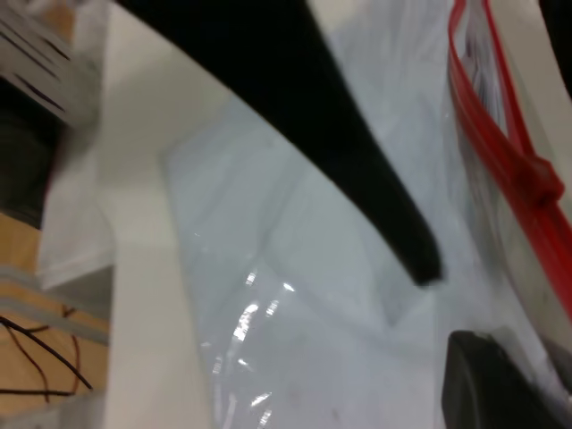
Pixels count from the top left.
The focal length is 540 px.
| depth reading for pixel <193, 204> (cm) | 35.7 |
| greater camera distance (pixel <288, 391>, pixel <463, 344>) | pixel <288, 391> |
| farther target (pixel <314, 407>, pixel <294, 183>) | pixel <294, 183> |
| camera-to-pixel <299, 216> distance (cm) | 30.9 |
